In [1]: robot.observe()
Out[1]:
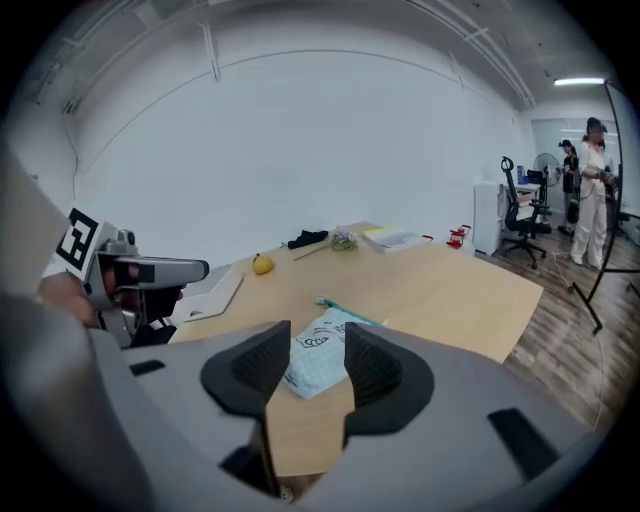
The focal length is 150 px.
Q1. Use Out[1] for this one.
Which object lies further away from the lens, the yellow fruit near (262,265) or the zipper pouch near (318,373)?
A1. the yellow fruit

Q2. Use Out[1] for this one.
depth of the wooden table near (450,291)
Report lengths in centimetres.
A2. 27.8 cm

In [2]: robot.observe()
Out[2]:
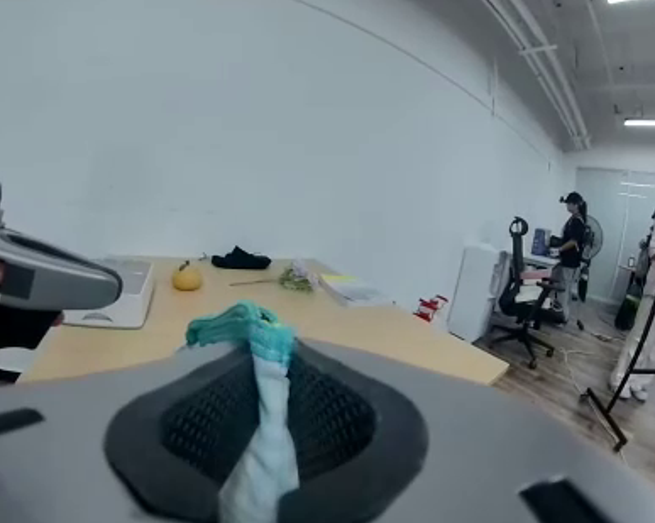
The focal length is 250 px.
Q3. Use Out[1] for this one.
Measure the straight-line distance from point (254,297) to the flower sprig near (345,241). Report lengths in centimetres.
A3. 42.7 cm

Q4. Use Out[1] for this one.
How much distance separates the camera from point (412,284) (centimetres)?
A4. 34.6 cm

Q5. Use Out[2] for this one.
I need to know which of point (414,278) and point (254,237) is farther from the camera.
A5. point (414,278)

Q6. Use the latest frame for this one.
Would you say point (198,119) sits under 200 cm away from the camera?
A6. yes

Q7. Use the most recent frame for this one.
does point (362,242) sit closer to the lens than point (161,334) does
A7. no

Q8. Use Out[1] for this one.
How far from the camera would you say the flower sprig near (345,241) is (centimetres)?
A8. 64.9 cm

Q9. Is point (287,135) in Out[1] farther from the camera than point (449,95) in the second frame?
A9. no

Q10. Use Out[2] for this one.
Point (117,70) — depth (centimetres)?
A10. 62.5 cm

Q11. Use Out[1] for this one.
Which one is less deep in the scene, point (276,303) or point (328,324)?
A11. point (328,324)

